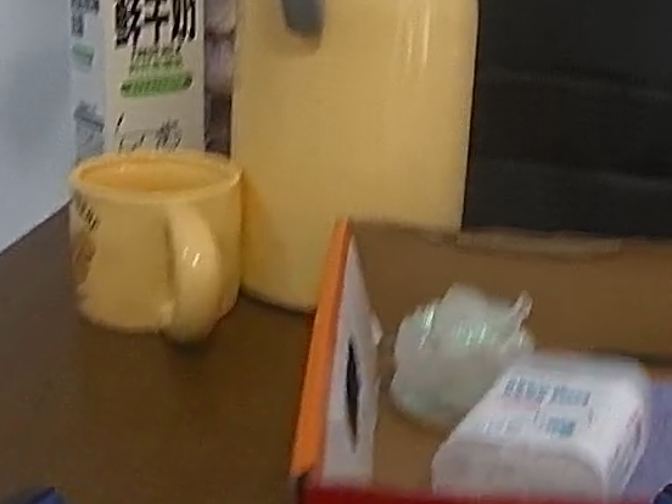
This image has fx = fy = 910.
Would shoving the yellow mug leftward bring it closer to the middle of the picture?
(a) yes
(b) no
b

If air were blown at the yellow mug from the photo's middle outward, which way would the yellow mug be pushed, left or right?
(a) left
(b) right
a

